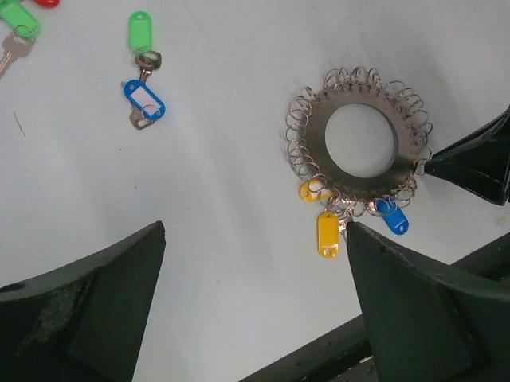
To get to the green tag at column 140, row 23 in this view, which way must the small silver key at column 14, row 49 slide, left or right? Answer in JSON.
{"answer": "right"}
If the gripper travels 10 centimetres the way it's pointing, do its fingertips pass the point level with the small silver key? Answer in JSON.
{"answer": false}
